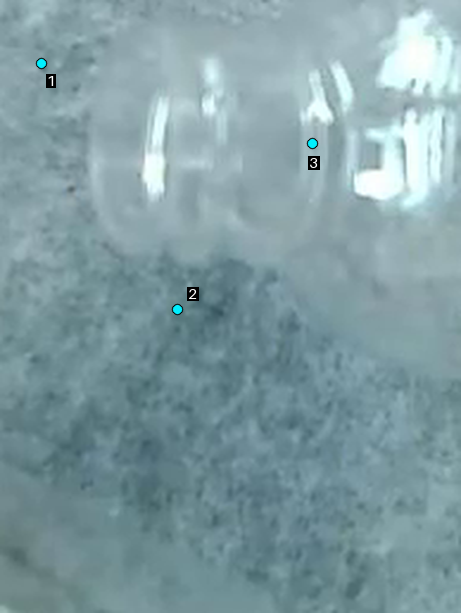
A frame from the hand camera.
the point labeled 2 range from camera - 151mm
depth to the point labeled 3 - 140mm
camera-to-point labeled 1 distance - 151mm
